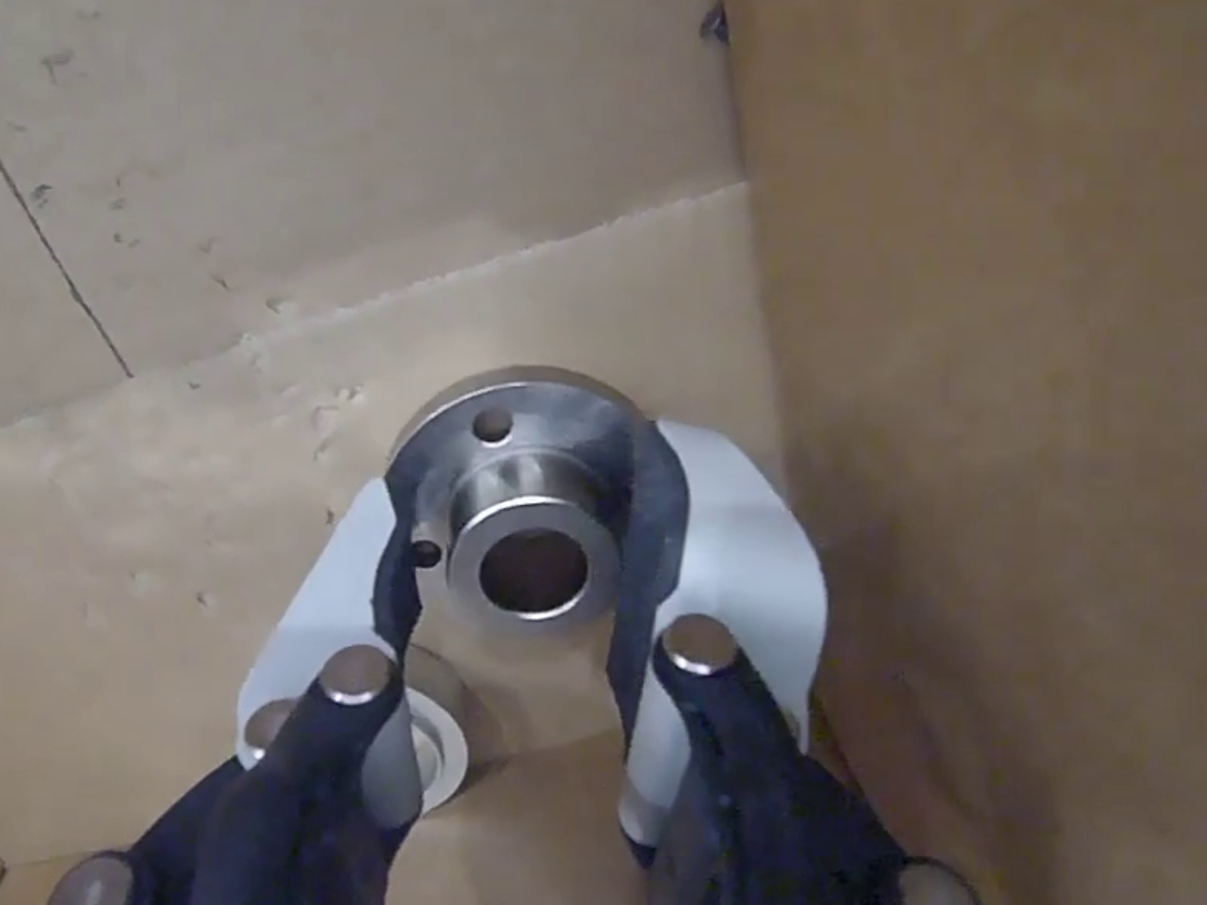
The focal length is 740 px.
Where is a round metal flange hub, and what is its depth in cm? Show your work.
Pixel: (518, 464)
Edge pixels: (487, 629), (527, 369)
Span in the image = √((527 - 487)² + (629 - 369)²) = 263 px
Actual span ≈ 4.7 cm
Depth = focal length × actual span / span in the image = 740 × 4.7 / 263 = 13.2 cm
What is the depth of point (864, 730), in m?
0.135
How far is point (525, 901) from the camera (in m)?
0.154
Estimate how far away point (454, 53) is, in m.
0.105
